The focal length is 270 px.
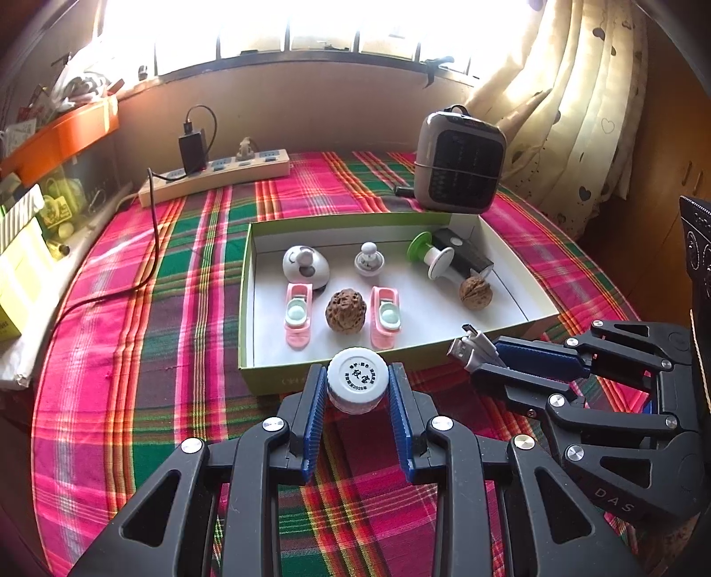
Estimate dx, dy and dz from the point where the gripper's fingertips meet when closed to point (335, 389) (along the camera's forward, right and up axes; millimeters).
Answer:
(-24, -8, -1)

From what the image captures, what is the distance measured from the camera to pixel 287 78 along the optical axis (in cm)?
38.5

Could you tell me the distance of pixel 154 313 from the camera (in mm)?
190

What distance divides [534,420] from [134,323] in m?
0.329

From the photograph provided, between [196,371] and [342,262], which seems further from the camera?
[342,262]

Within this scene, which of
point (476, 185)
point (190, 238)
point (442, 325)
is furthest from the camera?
point (476, 185)

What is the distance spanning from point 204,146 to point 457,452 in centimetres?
46.7

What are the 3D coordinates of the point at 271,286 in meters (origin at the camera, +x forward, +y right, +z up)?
(0.217, -0.068, 0.012)

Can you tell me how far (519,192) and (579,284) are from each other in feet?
1.655

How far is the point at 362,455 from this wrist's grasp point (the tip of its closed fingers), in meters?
0.054

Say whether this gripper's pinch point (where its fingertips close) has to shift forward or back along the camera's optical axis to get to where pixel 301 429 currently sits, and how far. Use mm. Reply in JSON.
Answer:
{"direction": "back", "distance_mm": 55}

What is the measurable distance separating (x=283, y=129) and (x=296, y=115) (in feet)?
0.129

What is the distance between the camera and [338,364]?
113mm

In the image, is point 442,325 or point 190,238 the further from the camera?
point 190,238

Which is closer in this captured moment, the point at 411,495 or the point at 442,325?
the point at 411,495

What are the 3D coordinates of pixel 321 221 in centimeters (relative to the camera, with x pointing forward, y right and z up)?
(23.7, -3.0, 7.2)

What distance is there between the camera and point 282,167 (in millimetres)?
369

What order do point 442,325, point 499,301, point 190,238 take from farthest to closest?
point 190,238 > point 499,301 > point 442,325

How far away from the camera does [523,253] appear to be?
29.7 cm

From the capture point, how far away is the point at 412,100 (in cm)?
46.7

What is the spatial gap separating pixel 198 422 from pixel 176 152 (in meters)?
0.538

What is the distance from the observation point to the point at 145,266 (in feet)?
0.737

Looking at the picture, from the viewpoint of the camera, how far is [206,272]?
226 mm

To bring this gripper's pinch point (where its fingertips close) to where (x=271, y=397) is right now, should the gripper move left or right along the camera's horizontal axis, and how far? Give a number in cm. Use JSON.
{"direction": "left", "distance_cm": 5.2}

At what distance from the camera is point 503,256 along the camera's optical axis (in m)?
0.241

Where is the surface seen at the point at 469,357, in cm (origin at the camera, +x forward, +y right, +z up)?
(13.0, 5.8, -2.8)

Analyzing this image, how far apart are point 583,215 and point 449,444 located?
0.986m
